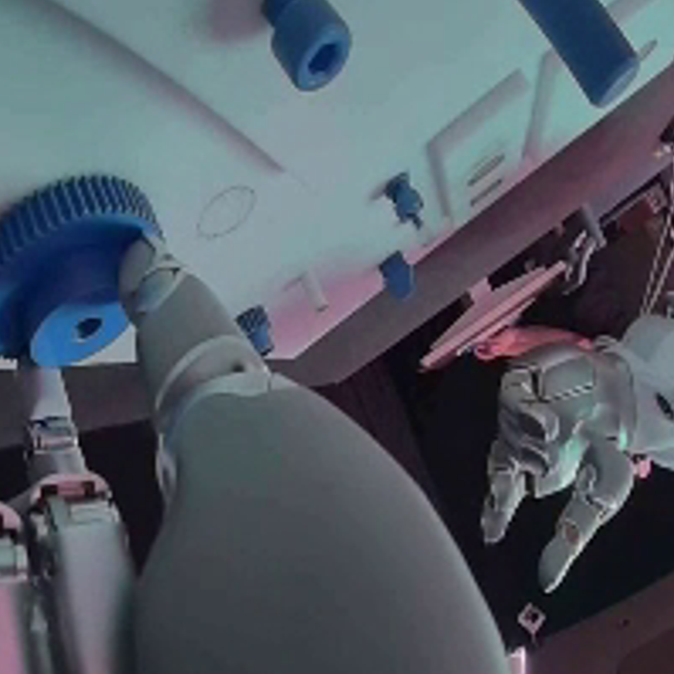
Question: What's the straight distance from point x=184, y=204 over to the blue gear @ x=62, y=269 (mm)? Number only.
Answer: 49

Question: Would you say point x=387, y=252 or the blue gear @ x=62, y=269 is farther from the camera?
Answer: point x=387, y=252

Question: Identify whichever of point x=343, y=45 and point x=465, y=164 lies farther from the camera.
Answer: point x=465, y=164

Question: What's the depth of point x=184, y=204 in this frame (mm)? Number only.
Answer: 138

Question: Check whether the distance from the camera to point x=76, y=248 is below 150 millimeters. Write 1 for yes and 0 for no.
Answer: 1

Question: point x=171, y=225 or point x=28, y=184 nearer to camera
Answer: point x=28, y=184

